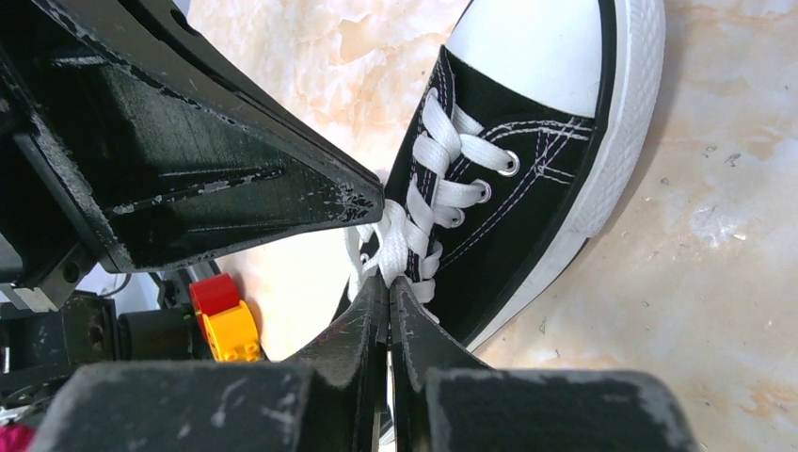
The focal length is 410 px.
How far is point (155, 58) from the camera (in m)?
0.099
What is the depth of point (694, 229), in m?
0.134
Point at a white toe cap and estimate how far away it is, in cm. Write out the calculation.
Pixel: (527, 41)
Endpoints: (460, 58), (600, 58)
Size in pixels = 600 - 460 = 140 px
True size ≈ 4.8 cm
Distance from the camera = focal length · true size / size in pixels = 410 · 4.8 / 140 = 14.1 cm
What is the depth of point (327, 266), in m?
0.275
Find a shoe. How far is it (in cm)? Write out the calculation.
Pixel: (514, 165)
Endpoints: (418, 108), (613, 206)
Size in pixels = √((613 - 418)² + (206 - 108)²) = 218 px
True size ≈ 8.0 cm
Distance from the camera = focal length · true size / size in pixels = 410 · 8.0 / 218 = 15.0 cm
